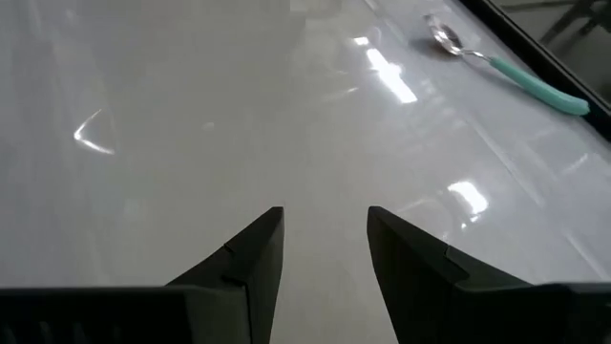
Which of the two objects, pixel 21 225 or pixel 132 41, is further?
pixel 132 41

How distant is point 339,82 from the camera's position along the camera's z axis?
265mm

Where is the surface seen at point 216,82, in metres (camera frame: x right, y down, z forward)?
(-0.065, -0.065, 0.230)

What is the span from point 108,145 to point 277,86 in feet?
0.407

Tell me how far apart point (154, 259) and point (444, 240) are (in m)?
0.180

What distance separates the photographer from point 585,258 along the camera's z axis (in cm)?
23.5

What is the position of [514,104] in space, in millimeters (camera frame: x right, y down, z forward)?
(215, -67, 315)

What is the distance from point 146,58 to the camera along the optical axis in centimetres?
22.5

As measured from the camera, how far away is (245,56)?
0.827ft

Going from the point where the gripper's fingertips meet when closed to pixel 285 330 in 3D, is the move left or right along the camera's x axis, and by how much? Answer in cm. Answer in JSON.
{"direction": "left", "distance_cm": 2.0}

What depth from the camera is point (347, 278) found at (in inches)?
7.11

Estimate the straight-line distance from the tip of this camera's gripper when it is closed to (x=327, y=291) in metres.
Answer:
0.082

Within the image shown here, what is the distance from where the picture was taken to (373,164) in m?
0.229

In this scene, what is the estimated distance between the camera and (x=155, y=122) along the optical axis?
200 millimetres

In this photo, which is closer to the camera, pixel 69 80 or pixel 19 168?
pixel 19 168

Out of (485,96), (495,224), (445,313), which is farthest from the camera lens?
(485,96)

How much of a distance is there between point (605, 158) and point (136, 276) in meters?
0.419

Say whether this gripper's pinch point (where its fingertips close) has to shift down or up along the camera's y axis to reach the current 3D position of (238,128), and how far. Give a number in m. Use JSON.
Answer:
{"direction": "up", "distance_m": 0.047}

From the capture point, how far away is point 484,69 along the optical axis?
0.336 meters

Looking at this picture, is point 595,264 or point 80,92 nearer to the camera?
point 80,92

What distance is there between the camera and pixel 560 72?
34.5 centimetres

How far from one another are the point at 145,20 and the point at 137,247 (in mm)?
185

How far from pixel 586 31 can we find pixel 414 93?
10.808ft

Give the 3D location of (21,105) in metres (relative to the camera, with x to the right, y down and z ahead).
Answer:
(-0.168, -0.039, 0.184)

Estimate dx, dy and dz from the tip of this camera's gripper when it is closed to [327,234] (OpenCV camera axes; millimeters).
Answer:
(4, 21, 82)

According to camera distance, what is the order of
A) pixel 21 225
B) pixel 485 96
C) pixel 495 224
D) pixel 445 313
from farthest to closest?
pixel 485 96 > pixel 495 224 > pixel 21 225 > pixel 445 313

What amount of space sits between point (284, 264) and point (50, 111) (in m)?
0.168
